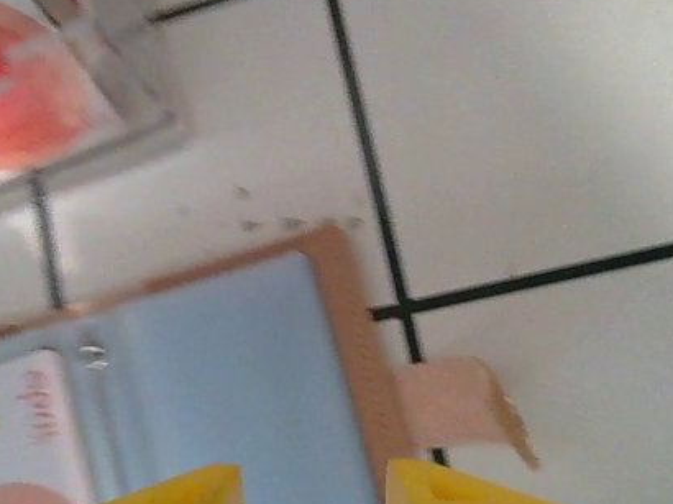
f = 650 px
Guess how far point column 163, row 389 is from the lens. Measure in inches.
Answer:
7.0 in
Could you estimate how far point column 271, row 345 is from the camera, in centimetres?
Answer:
17.5 cm
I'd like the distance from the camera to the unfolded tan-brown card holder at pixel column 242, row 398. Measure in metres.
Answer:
0.173 m
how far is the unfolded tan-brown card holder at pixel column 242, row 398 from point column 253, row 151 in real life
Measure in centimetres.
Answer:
6.9 cm
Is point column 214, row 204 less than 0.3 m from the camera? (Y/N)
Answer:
Y
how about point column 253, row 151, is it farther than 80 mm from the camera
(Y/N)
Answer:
Y
